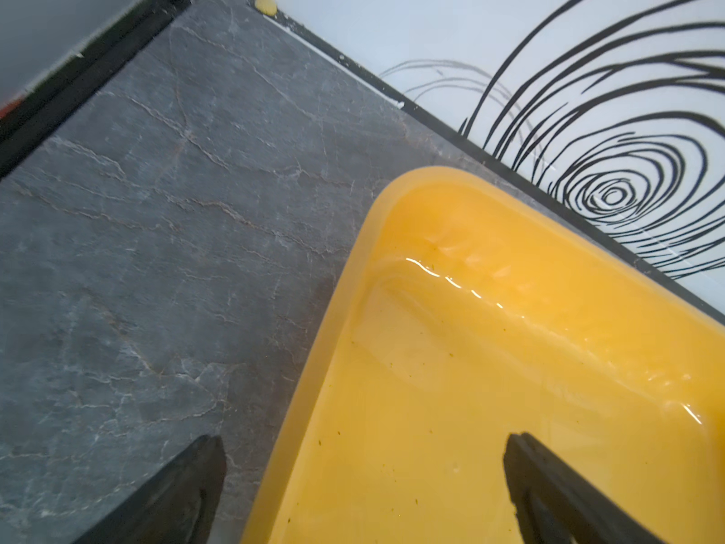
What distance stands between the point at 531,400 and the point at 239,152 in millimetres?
249

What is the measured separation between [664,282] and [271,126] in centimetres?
43.8

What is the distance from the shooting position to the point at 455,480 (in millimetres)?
176

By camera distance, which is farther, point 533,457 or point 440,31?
point 440,31

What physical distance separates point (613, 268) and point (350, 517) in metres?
0.191

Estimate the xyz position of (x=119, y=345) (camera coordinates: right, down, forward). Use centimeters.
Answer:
(-11.6, 3.3, 14.5)

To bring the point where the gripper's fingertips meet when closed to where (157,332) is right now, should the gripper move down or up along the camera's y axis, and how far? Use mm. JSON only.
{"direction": "up", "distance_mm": 23}

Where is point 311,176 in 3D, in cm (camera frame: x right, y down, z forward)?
(-3.4, -6.0, 20.6)

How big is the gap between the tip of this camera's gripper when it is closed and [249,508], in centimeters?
8.7

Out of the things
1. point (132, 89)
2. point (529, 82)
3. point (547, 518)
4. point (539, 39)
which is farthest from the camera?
point (529, 82)

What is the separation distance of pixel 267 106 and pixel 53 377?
7.25 inches

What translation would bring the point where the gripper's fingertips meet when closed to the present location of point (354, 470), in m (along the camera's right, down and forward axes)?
(-0.004, 0.046, 0.064)

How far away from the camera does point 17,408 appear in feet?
0.419

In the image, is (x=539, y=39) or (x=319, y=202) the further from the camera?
(x=539, y=39)

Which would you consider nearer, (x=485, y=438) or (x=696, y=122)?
(x=485, y=438)

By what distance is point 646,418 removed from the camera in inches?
9.38

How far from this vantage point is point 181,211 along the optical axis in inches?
6.76

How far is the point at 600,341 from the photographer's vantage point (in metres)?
0.224

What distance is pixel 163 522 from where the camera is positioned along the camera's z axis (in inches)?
2.76

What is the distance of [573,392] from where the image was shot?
22.2 cm

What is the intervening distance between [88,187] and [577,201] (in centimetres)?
40.4

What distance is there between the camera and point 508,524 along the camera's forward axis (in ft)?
0.588

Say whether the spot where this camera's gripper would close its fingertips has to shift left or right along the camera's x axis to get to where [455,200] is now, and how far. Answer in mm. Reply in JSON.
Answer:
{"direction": "right", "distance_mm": 49}

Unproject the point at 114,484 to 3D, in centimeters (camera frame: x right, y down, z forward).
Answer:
(-10.7, 8.6, 13.0)

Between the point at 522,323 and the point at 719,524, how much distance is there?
20.6 cm

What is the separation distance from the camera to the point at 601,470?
21.2 centimetres

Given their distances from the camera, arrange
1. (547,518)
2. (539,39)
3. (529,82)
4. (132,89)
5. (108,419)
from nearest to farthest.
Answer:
(547,518)
(108,419)
(132,89)
(539,39)
(529,82)
